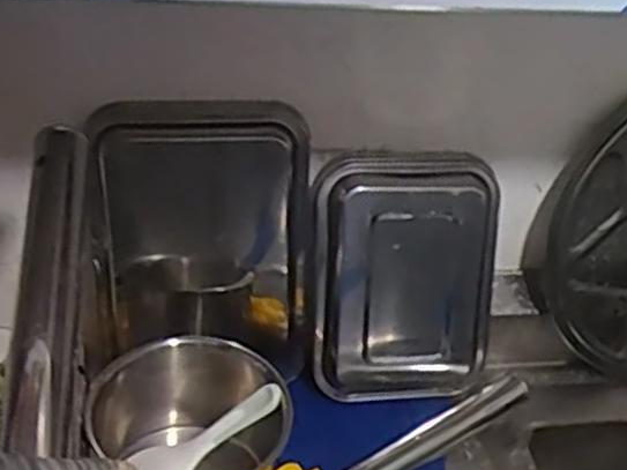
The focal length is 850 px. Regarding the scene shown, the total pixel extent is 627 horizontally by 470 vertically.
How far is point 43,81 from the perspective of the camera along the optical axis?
773mm

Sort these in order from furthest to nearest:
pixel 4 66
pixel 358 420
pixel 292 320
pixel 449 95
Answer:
pixel 292 320, pixel 358 420, pixel 449 95, pixel 4 66

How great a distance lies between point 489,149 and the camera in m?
0.890

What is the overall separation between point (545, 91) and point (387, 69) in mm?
164

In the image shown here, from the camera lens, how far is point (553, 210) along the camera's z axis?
0.913m

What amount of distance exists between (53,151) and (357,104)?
34.1cm

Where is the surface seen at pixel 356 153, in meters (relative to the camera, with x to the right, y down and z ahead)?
(0.044, -0.084, 0.867)

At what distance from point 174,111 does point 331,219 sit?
19.7cm

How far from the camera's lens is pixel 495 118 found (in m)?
0.860

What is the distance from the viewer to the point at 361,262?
896mm

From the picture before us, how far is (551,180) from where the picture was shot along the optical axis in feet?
2.986

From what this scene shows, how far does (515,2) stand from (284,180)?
452 mm

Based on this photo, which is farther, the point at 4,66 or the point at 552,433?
the point at 552,433

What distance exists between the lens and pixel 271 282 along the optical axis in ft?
4.578

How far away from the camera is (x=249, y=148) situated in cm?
84.8

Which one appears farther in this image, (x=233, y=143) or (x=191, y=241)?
(x=191, y=241)

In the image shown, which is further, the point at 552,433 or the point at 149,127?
the point at 552,433

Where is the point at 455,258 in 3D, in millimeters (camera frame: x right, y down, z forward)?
(150, 24, 889)

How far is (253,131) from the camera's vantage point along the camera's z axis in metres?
0.840

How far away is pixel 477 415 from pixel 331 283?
0.208 meters

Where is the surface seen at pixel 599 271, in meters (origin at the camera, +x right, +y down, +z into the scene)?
(0.318, 0.041, 0.931)

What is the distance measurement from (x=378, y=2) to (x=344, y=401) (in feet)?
1.861

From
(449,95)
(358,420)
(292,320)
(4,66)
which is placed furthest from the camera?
(292,320)
